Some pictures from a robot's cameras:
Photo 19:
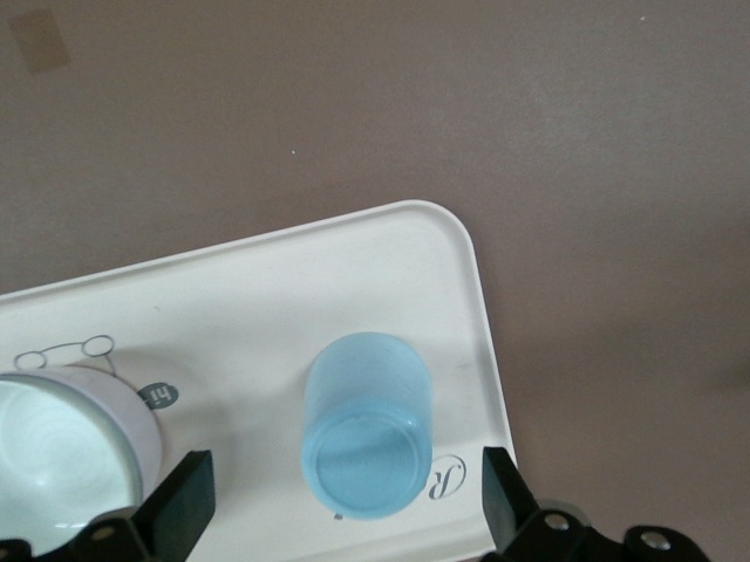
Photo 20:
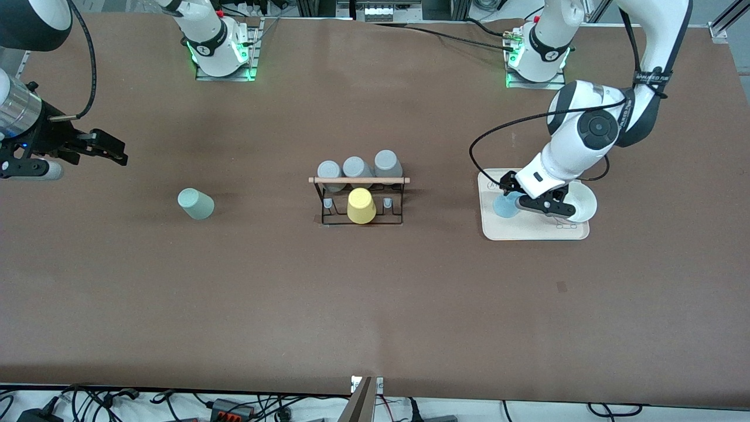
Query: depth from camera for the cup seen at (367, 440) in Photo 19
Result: Roughly 18.9 cm from the viewpoint.
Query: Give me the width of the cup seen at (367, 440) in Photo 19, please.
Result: Looks like 5.6 cm.
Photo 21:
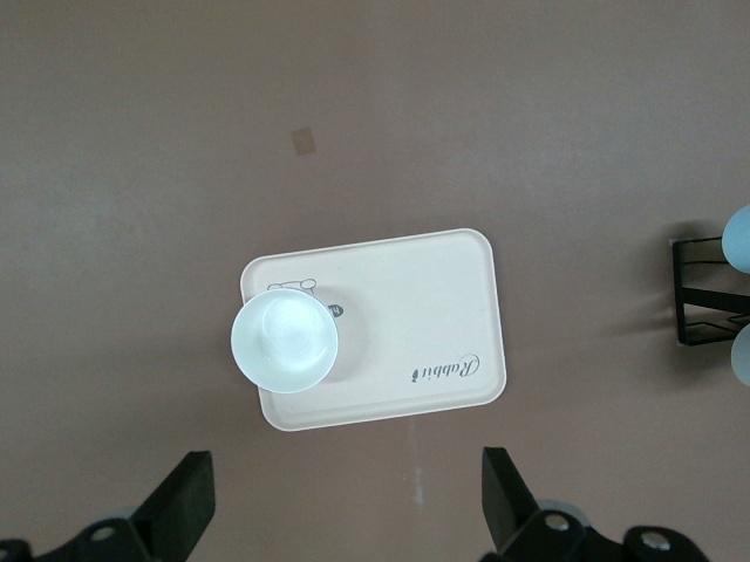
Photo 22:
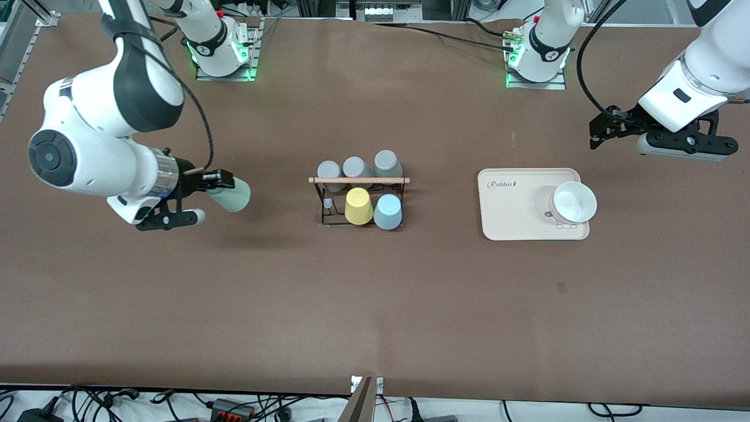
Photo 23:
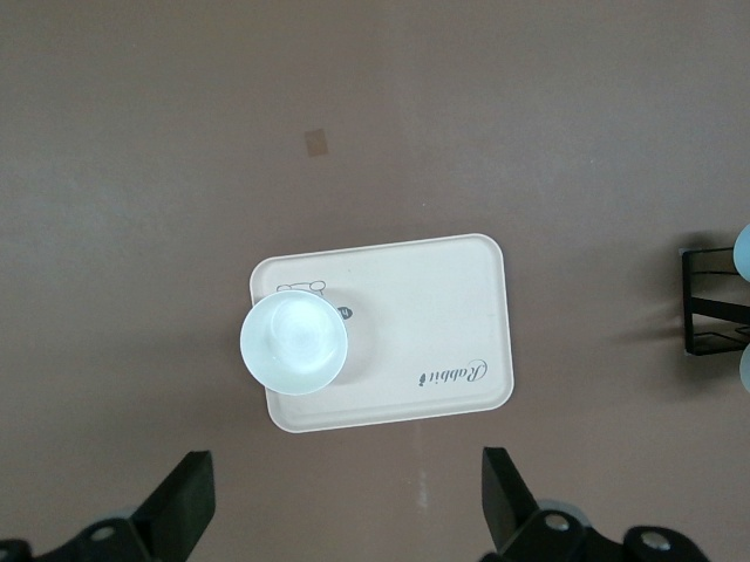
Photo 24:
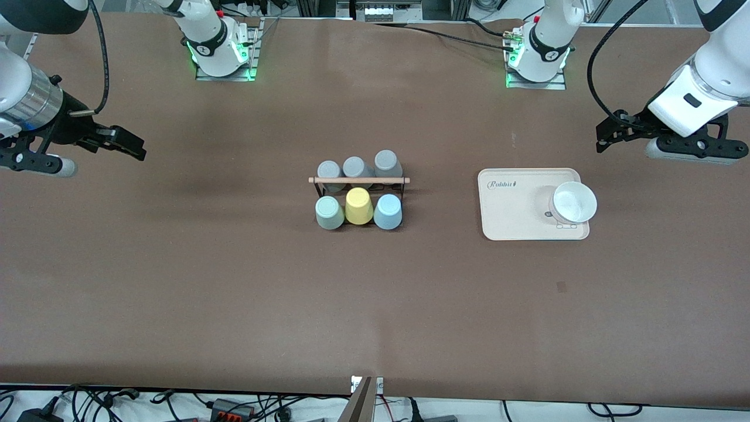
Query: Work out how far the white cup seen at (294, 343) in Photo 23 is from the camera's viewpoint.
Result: 54.2 cm, roughly.
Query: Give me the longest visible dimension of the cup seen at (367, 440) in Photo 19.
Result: Estimated 9.8 cm.
